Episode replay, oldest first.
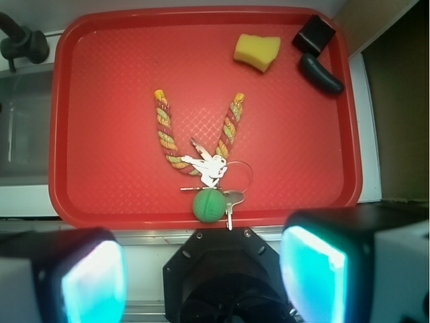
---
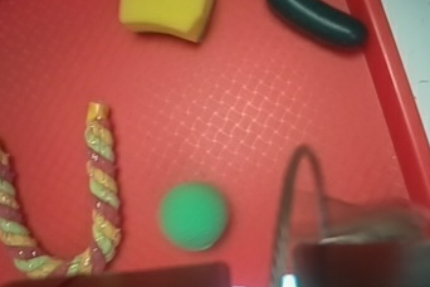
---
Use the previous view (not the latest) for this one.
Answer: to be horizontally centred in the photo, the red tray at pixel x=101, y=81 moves right.
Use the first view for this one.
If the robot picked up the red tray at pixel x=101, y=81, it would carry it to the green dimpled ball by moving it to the right in the frame.
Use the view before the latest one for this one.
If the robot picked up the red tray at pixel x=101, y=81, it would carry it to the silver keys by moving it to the right in the frame.
